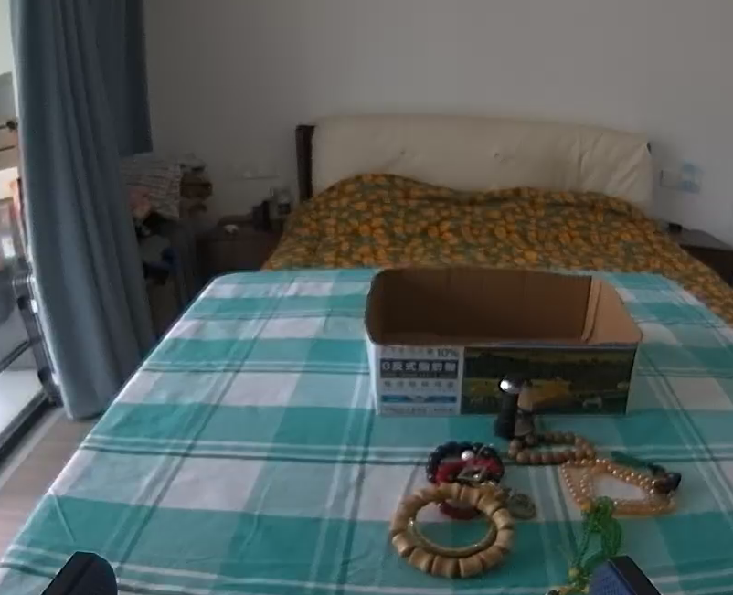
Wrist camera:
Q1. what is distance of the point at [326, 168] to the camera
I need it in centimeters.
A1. Around 268.5 cm

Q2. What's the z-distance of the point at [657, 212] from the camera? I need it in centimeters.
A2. Around 280.9 cm

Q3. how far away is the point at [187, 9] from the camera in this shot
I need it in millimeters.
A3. Around 2566 mm

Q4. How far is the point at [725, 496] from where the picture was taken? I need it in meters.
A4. Around 0.423 m

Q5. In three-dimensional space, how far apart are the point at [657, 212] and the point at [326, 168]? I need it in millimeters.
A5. Around 1784 mm

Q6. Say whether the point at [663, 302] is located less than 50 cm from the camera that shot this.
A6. No

